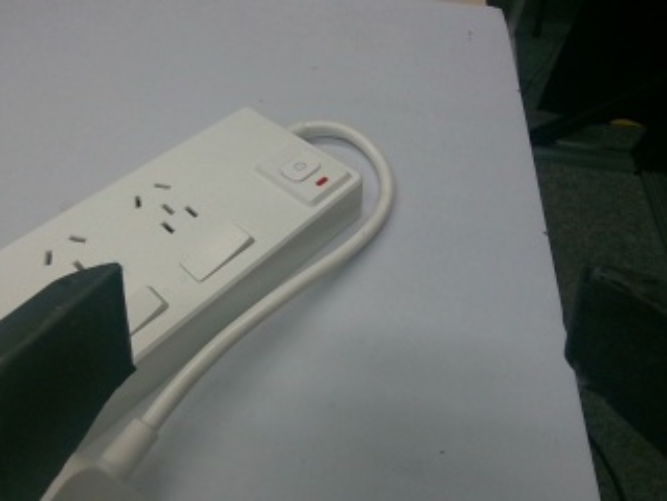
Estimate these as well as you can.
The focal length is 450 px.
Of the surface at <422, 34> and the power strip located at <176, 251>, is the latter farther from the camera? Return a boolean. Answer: False
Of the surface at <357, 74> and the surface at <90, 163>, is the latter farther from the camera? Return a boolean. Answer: False
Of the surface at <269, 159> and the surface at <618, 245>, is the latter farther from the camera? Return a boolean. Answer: True
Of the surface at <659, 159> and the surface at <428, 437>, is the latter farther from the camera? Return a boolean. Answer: False
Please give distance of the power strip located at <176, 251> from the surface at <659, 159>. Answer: 1378 millimetres
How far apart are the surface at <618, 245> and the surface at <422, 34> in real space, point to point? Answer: 951 millimetres
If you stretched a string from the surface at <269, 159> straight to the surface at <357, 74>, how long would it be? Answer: 132 millimetres
